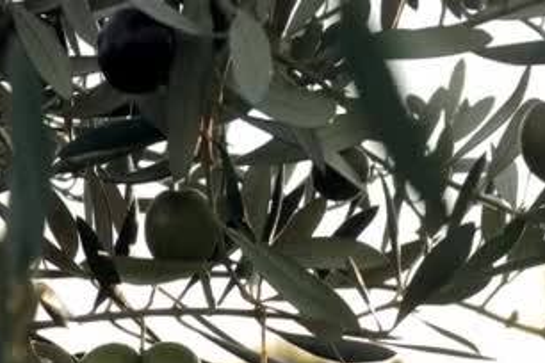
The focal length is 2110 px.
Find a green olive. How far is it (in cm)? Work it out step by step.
Position in the image: (180, 226)
Edge pixels: (150, 207), (214, 250)
Size in pixels = √((214 - 150)² + (250 - 207)²) = 77 px
Physical size ≈ 2.2 cm
Distance = focal length · physical size / size in pixels = 2110 · 2.2 / 77 = 60.3 cm
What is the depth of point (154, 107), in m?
0.564
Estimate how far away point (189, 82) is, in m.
0.540
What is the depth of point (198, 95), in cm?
54.0
